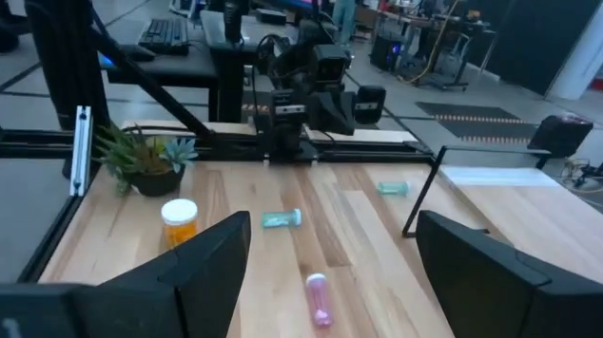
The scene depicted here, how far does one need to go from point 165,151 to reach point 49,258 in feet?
0.663

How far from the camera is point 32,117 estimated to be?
2.336m

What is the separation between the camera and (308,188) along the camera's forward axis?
61.3 centimetres

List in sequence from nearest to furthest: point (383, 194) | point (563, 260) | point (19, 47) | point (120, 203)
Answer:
point (563, 260) → point (120, 203) → point (383, 194) → point (19, 47)

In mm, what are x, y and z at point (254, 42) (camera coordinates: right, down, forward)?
(-142, -382, 933)

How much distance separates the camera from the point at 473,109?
4067 mm

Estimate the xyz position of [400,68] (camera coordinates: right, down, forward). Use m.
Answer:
(1.586, -1.600, 4.913)

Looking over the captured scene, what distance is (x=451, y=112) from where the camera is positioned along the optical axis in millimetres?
3837

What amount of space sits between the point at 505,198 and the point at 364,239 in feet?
0.700

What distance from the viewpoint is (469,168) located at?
0.466 m

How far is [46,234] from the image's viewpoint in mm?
426

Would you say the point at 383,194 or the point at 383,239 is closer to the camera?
the point at 383,239

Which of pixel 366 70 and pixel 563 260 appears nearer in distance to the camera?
pixel 563 260

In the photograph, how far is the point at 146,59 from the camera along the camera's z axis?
90.1 cm

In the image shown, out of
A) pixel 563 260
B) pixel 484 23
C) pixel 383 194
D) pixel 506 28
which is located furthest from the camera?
pixel 506 28

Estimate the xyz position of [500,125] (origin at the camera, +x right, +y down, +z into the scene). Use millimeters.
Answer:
(2420, -526, 3703)

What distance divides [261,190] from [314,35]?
0.285 metres

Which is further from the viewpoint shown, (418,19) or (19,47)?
(418,19)

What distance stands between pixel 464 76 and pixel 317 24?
563.9cm

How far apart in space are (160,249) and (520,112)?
16.749ft

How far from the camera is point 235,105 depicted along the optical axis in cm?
99.2

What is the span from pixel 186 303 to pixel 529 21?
6144 millimetres

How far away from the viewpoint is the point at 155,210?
497 mm
